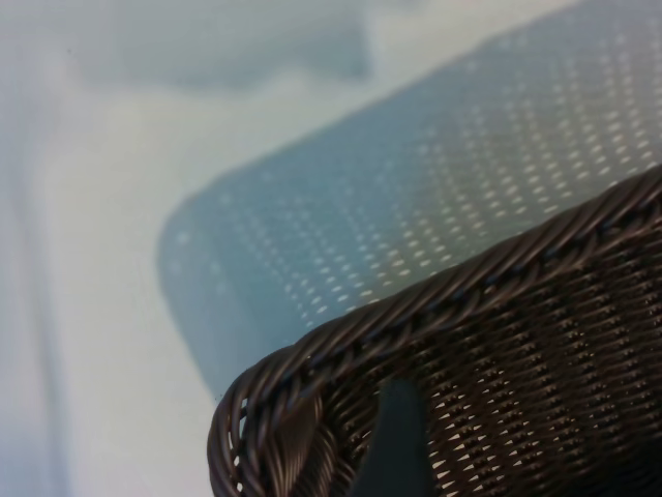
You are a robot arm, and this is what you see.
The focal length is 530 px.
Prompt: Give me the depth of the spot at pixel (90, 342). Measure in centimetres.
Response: 27.9 centimetres

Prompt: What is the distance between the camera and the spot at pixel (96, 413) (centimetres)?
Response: 28.6 centimetres

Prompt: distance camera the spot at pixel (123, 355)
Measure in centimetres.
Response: 28.0 centimetres

